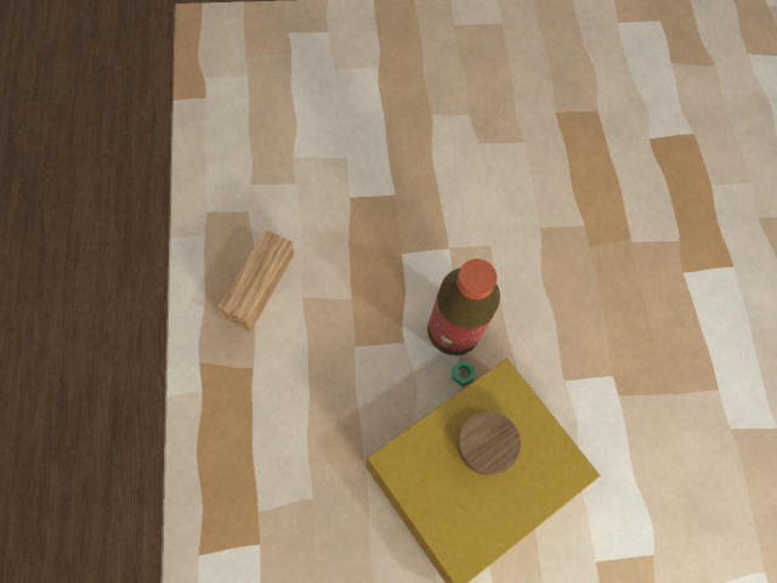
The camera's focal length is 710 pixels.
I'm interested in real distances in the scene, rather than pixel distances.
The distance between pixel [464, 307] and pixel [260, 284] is 0.196 meters.
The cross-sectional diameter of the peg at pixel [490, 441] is 0.050 meters.
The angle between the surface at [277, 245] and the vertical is 90 degrees.
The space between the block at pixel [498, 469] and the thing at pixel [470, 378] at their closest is 0.006 meters.
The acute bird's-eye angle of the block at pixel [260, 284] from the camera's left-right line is 65 degrees.
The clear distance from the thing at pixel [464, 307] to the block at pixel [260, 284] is 0.147 meters.
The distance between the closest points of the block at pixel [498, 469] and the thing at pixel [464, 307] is 0.030 meters.
